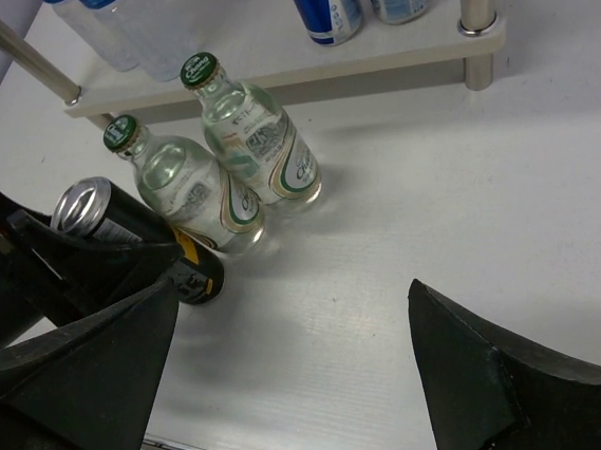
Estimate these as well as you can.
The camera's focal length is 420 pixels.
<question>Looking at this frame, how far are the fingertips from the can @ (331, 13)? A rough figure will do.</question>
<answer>Approx. 29 cm</answer>
